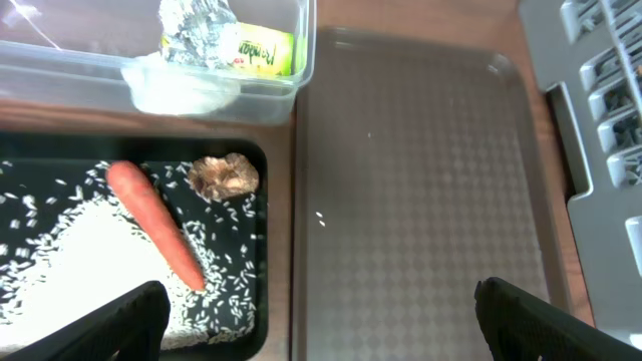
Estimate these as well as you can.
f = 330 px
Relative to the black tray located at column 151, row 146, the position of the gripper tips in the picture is lower.
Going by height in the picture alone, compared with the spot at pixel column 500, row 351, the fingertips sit higher.
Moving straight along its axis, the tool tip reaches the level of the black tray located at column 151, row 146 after 21.2 centimeters.
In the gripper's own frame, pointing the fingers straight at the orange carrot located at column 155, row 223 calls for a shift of 14.4 centimeters left and 8.3 centimeters down.
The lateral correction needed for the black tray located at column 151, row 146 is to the left.
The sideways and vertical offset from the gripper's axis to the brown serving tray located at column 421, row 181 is 11.1 centimeters right and 9.0 centimeters down.
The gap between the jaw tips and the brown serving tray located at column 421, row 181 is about 29.6 centimeters.
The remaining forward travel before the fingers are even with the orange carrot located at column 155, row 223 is 16.3 centimeters.
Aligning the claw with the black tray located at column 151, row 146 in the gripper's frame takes 15.9 centimeters left and 3.2 centimeters down.
